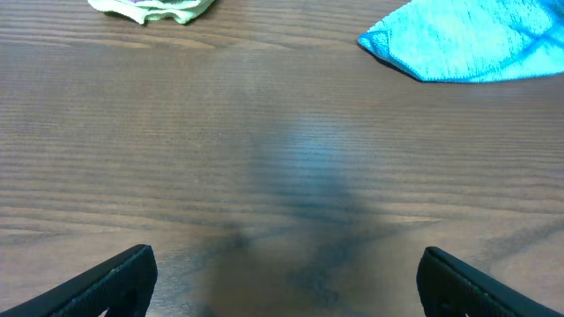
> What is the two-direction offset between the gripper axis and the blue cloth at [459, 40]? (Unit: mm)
179 to the right, 53 up
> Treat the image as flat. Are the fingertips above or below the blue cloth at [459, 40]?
below
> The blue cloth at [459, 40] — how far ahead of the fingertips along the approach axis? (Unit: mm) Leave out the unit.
243
